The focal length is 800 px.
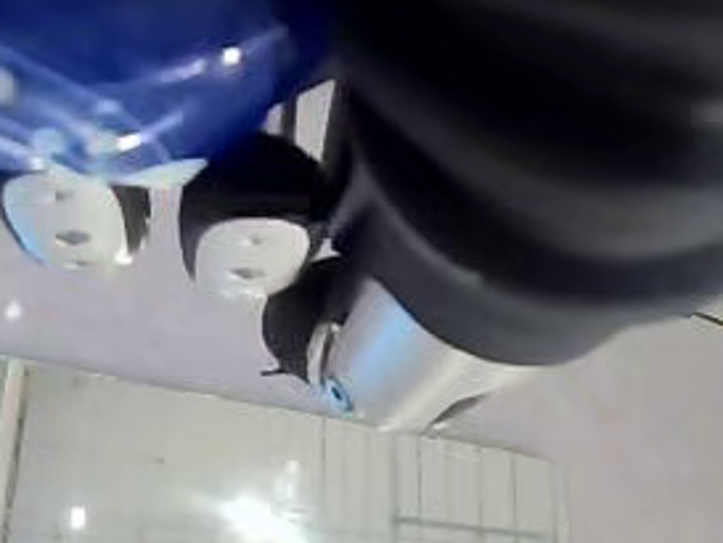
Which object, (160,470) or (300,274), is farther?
(160,470)

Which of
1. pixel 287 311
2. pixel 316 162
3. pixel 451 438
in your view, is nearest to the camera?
pixel 316 162

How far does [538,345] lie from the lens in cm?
10.2

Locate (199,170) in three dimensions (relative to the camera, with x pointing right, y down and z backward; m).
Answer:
(-0.018, -0.011, -0.089)

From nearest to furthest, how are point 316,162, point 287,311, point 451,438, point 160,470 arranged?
point 316,162, point 287,311, point 160,470, point 451,438

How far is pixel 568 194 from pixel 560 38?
15 mm

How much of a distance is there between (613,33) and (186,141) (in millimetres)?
38

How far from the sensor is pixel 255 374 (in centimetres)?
54.9

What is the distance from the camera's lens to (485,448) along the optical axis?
70.2cm

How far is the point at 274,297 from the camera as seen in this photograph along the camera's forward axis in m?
0.16

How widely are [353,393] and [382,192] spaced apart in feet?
0.17

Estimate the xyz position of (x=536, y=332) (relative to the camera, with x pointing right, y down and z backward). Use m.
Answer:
(0.019, 0.007, -0.098)

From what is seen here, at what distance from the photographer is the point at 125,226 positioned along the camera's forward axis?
10.7 cm

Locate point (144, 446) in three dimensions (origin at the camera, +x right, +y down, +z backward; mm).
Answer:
(-132, 108, -472)

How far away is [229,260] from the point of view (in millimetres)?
112

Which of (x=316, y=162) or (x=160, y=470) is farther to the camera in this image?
(x=160, y=470)

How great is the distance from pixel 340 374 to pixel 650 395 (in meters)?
0.76

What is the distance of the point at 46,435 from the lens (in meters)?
0.43

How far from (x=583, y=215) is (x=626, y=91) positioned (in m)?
0.01

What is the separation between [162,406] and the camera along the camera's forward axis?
1.596 feet

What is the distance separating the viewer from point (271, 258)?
0.11 meters

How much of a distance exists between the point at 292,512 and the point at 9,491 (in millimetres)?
204
